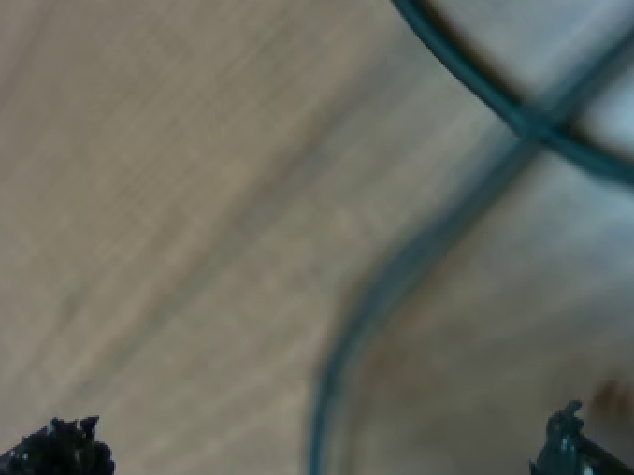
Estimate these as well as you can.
Operator: Next: the spot at pixel (176, 408) or the spot at pixel (552, 369), which is closer to the camera?
Robot: the spot at pixel (552, 369)
Operator: How far off is the spot at pixel (365, 187) from whoever took this picture?
Robot: 135 millimetres
Operator: Is the camera more than 250 millimetres away from the spot at pixel (616, 152)? True or false?
Robot: false
Operator: Please tell me whether the spot at pixel (62, 85) or the spot at pixel (550, 303) is farther from the camera.
Robot: the spot at pixel (62, 85)
Operator: Distance of the spot at pixel (507, 90) from the lens?
Robot: 112 millimetres
Operator: Determine the distance from the spot at pixel (616, 152) to the spot at pixel (552, 369).
Robot: 41 millimetres
